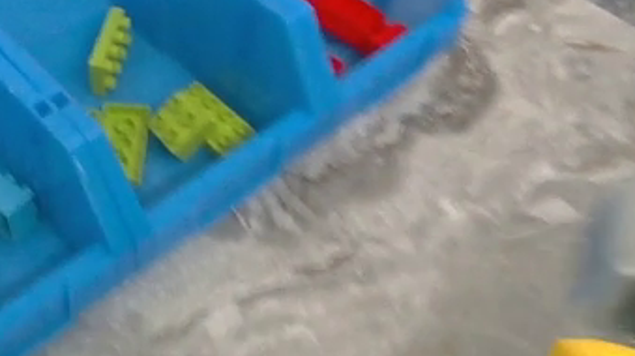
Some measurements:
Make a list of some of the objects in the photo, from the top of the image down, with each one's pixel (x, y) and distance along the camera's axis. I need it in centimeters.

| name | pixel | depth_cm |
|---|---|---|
| yellow-green toy brick | [109, 53] | 52.5 |
| yellow-green toy brick | [182, 124] | 48.9 |
| yellow-green toy brick | [126, 126] | 50.3 |
| yellow-green toy brick | [227, 130] | 50.4 |

